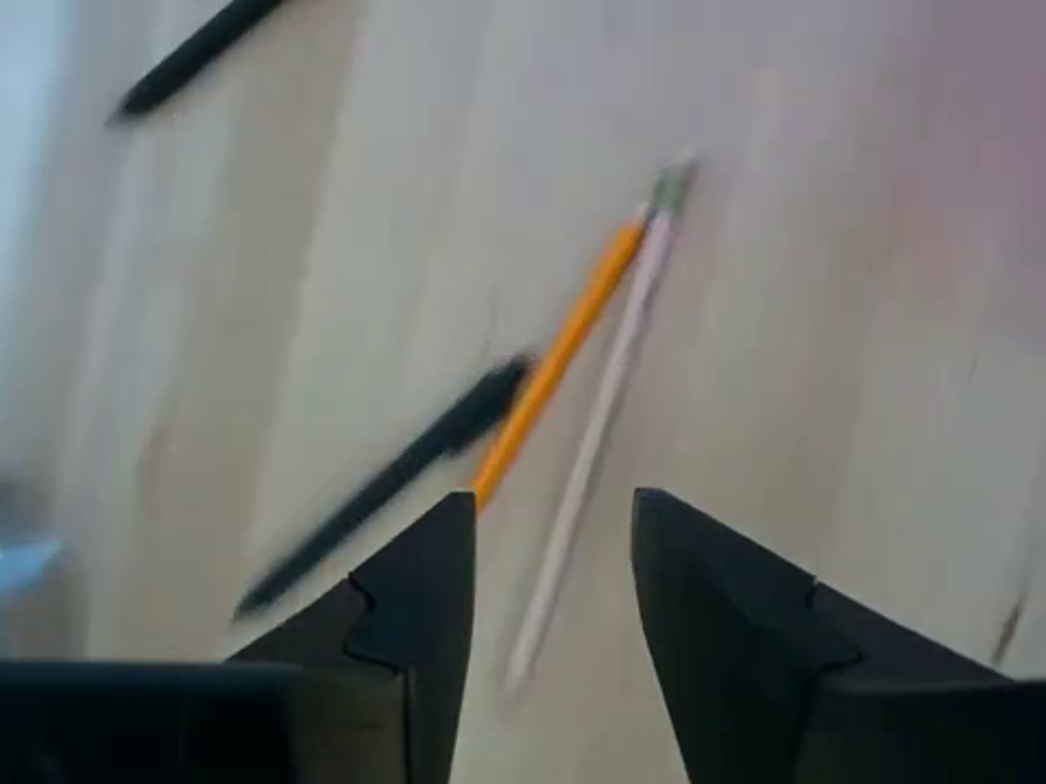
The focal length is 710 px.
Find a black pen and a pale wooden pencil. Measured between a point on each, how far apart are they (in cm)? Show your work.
Black pen: pixel (482, 406), depth ≈ 24.1 cm
Pale wooden pencil: pixel (674, 177), depth ≈ 22.6 cm
Offset across the image ≈ 9.6 cm
Depth offset = 24.1 − 22.6 = 1.5 cm
Straight-line distance = √(offset across the image² + depth offset²) = √(9.6² + 1.5²) = 9.7 cm
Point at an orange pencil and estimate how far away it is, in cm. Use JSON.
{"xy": [622, 251], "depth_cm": 22.9}
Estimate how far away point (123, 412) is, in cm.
28.6
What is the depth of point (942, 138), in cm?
20.5
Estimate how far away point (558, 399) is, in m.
0.235
